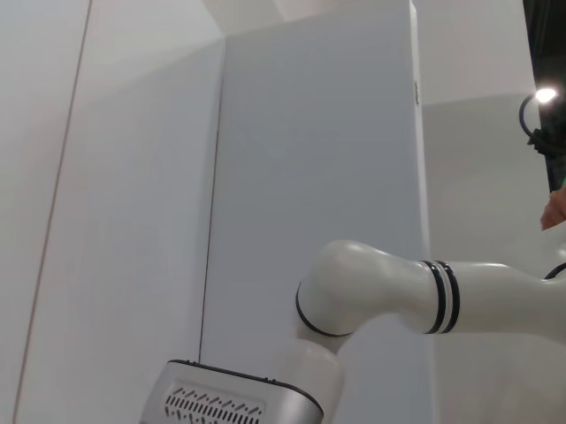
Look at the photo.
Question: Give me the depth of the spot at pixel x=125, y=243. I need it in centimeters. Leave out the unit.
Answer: 75.1

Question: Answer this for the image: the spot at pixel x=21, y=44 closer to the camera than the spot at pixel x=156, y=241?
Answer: Yes

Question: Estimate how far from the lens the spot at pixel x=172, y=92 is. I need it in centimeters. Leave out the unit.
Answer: 92.1

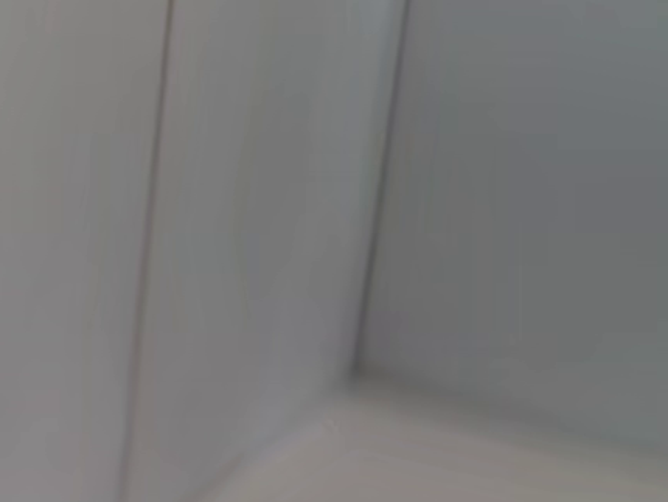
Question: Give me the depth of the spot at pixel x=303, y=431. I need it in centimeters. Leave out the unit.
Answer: 79.3

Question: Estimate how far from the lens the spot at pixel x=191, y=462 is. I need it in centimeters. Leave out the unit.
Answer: 60.2

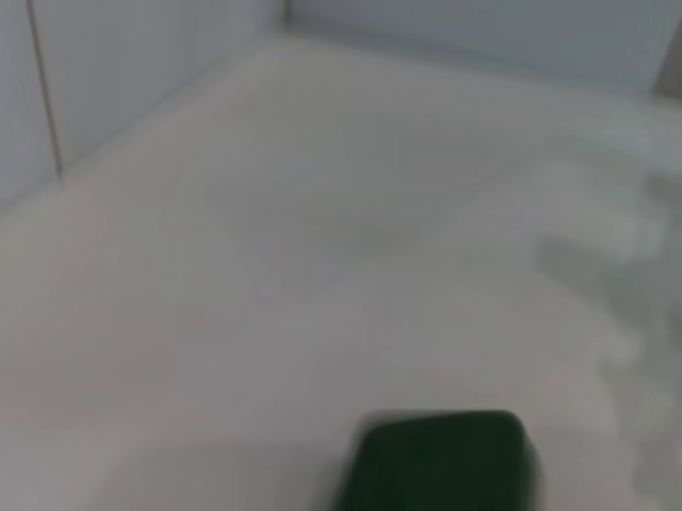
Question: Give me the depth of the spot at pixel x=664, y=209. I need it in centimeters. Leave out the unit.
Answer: 58.0

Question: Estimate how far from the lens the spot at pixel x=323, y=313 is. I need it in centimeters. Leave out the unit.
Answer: 45.4

